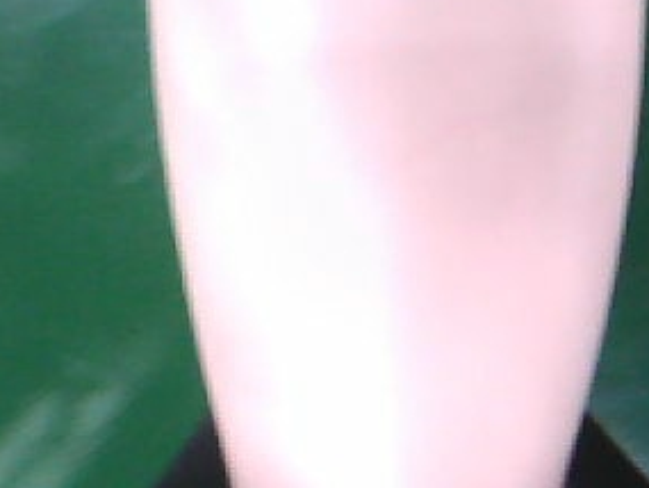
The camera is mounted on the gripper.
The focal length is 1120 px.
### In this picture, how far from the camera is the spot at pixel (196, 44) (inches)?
About 3.4 inches.

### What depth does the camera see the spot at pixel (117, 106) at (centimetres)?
I'd estimate 18.5 centimetres.

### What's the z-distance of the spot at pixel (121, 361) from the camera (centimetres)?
It's 20.1 centimetres away.

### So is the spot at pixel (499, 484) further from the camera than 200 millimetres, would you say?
No.

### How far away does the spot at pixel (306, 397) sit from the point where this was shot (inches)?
The camera is 3.4 inches from the spot at pixel (306, 397).

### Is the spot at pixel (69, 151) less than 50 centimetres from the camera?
Yes.

